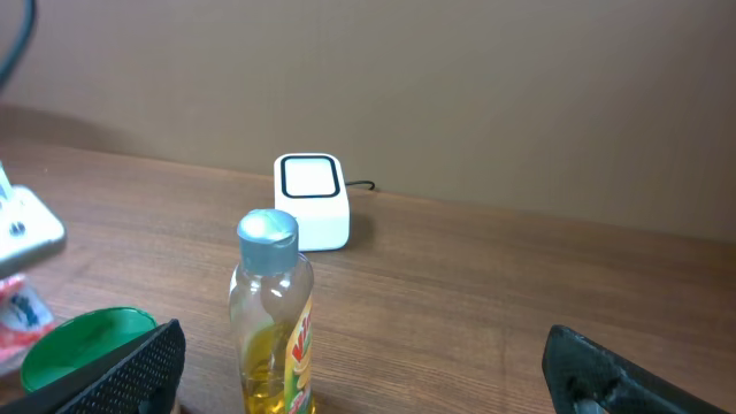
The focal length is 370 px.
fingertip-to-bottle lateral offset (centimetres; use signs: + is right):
-4.9
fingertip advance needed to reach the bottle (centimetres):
9.0
